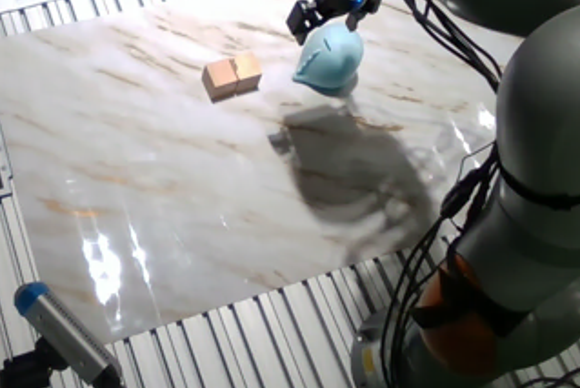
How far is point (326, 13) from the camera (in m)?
1.258
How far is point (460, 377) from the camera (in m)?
0.979
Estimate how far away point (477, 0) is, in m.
0.848
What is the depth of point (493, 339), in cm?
93.1
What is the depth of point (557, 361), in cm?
97.6
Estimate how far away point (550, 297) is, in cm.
89.4
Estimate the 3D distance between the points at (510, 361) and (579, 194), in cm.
26.8
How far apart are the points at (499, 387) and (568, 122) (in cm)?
41.9
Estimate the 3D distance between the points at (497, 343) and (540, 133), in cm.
31.3
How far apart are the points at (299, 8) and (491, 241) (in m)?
0.489
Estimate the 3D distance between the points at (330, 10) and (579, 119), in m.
0.588
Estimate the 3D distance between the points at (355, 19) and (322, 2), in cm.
11.2
